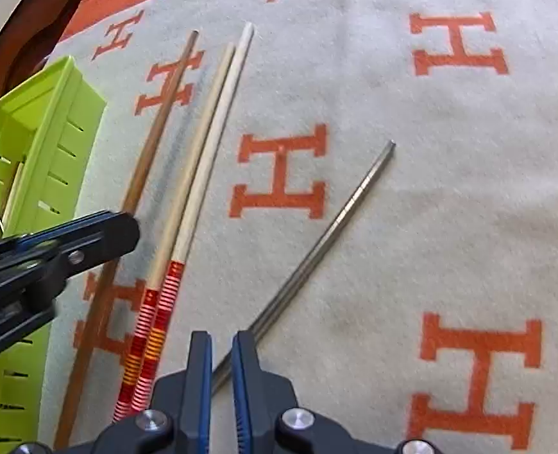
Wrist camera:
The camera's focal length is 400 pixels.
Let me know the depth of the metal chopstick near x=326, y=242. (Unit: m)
0.153 metres.

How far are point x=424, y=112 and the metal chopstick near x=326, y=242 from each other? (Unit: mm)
72 millimetres.

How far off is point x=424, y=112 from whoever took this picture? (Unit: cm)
15.7 centimetres.

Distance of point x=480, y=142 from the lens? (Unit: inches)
5.6 inches.

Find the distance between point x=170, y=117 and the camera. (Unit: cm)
22.0 centimetres.

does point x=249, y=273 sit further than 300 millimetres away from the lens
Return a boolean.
False

